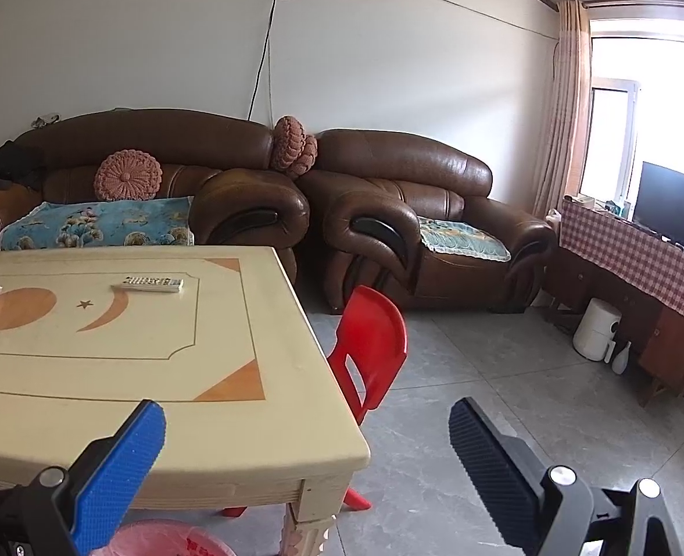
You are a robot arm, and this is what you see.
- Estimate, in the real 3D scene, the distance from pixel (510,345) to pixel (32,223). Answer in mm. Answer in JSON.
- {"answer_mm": 2434}
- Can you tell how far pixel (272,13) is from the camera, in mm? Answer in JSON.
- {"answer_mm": 1814}
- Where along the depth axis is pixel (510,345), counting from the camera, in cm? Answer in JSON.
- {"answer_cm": 173.4}
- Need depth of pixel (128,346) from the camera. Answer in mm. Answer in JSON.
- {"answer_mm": 510}
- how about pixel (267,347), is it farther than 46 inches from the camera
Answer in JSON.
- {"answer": false}
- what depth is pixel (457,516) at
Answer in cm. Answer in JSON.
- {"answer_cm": 77.1}
